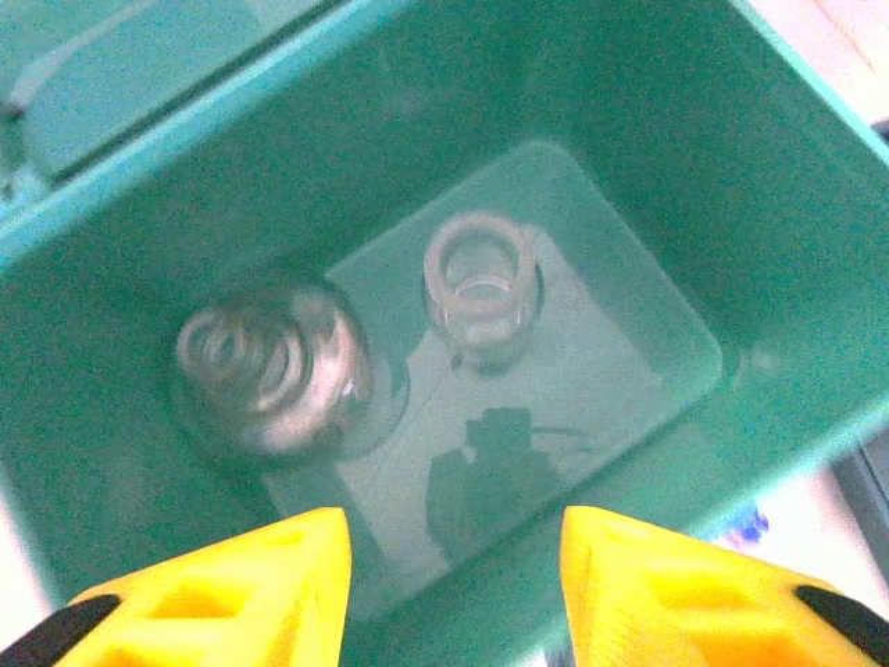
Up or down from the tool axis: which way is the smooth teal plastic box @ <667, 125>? up
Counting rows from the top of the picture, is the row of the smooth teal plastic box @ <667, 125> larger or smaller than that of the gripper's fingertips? smaller
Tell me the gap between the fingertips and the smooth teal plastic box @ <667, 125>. 15.7 cm
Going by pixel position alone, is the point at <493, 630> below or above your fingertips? below
